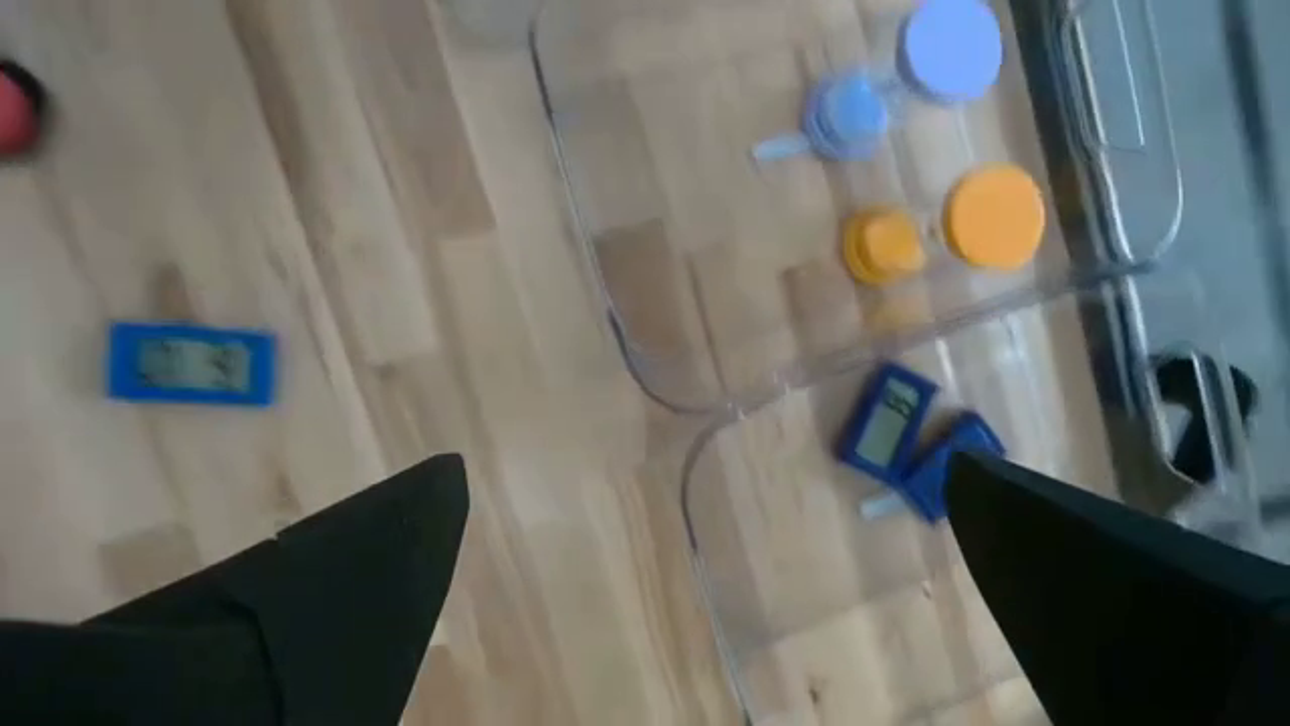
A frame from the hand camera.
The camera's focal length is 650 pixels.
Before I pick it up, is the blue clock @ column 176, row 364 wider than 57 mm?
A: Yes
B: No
B
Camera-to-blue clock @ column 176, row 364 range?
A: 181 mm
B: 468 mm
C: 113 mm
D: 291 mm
D
